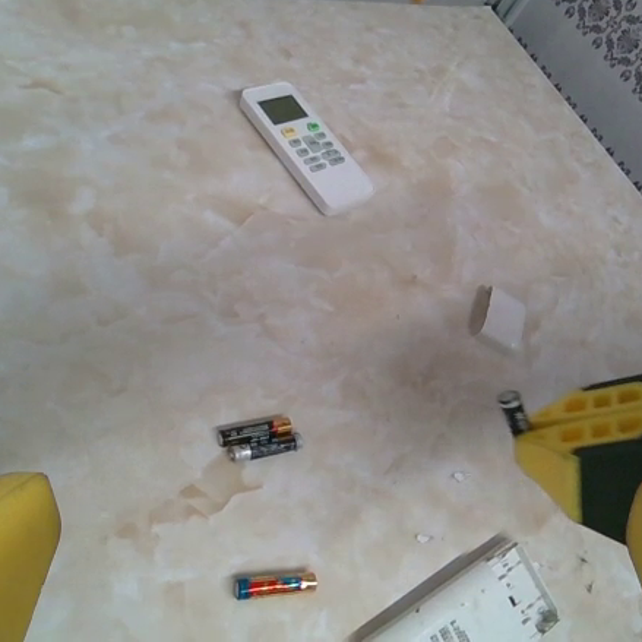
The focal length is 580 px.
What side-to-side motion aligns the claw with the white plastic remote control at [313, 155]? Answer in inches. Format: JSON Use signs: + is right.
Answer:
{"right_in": -1}
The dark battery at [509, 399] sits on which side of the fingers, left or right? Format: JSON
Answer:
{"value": "right"}
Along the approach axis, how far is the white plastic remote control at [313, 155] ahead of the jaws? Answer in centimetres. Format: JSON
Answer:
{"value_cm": 40}
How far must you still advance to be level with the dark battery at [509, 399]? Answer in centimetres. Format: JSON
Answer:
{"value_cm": 14}
